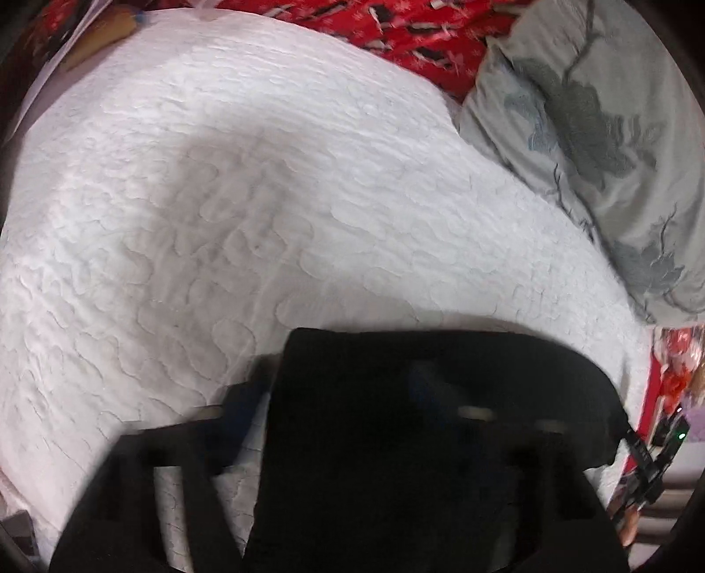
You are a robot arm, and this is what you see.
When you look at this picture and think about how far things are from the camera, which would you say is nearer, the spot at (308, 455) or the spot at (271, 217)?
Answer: spot at (308, 455)
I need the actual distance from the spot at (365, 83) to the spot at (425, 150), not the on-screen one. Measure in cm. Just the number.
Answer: 8.5
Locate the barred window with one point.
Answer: Not found
